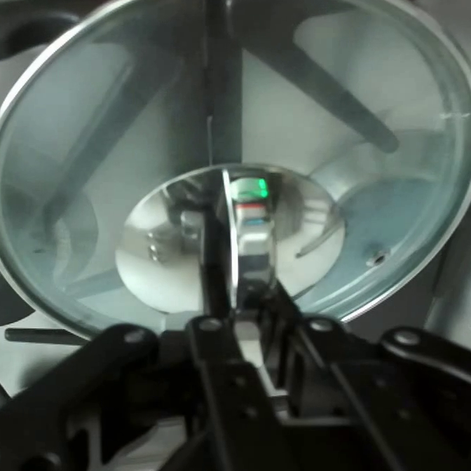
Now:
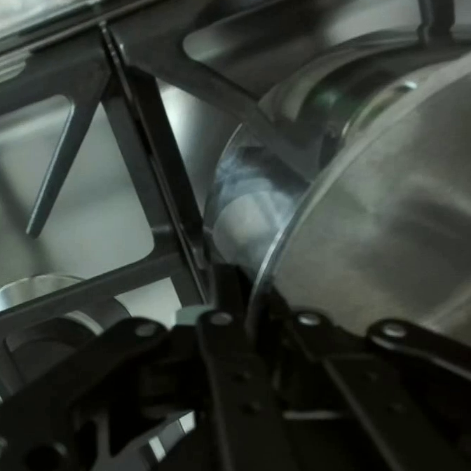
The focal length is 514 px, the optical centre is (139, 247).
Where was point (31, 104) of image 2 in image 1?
out of view
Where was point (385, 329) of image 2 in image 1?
on the gripper
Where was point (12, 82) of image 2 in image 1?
out of view
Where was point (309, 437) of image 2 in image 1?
on the gripper
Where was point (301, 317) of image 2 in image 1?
on the gripper
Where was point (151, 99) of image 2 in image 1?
out of view
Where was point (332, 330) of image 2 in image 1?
on the gripper
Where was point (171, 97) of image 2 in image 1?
out of view
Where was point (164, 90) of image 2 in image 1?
out of view
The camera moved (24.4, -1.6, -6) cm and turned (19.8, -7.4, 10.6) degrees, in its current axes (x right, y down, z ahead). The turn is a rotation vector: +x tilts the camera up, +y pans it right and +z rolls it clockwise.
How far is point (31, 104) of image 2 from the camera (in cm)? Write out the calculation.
Same point in image 1: out of view, so can't triangulate
Estimated depth ~ 21.4 cm
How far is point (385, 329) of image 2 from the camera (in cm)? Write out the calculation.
Same point in image 1: it moves with the camera, so can't triangulate
Estimated depth ~ 12.4 cm
